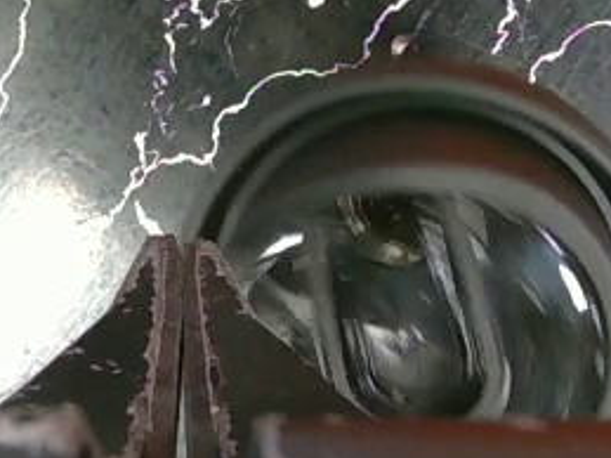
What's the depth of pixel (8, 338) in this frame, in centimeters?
approximately 26 centimeters

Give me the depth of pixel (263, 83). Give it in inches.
approximately 10 inches

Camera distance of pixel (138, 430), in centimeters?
approximately 8 centimeters

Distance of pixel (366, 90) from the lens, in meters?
approximately 0.25 meters

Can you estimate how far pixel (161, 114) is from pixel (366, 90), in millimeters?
approximately 56 millimeters

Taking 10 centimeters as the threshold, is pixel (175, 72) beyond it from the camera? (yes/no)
yes

